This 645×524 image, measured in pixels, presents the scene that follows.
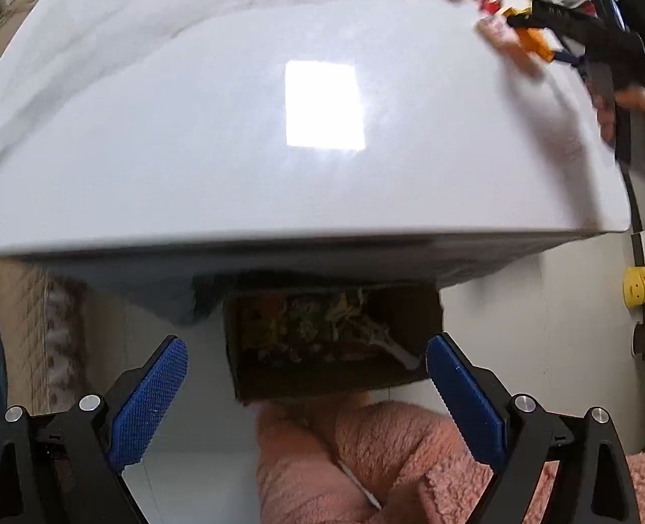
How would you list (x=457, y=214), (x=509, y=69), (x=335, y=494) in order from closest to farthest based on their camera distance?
1. (x=457, y=214)
2. (x=509, y=69)
3. (x=335, y=494)

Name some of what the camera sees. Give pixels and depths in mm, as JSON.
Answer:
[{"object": "table", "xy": [204, 137], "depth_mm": 153}]

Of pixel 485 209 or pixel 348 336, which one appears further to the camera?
pixel 348 336

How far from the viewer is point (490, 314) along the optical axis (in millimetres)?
982

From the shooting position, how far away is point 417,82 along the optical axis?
0.636 ft

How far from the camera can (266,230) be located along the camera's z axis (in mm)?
153

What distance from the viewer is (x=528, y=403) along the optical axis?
64 millimetres

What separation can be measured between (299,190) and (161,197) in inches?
2.88

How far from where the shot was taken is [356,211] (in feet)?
0.55

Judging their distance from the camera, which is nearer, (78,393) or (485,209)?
(485,209)

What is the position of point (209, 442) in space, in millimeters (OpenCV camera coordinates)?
(-318, 521, 745)

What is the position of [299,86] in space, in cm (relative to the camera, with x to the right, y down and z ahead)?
(-1.3, -10.9, 17.1)

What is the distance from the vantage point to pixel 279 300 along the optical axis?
73.3cm

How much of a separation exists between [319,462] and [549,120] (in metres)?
0.61

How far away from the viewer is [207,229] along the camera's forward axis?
0.15 meters

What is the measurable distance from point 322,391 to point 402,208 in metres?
0.42

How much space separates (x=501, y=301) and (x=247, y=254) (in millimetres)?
1098

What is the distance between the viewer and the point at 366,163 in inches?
6.78
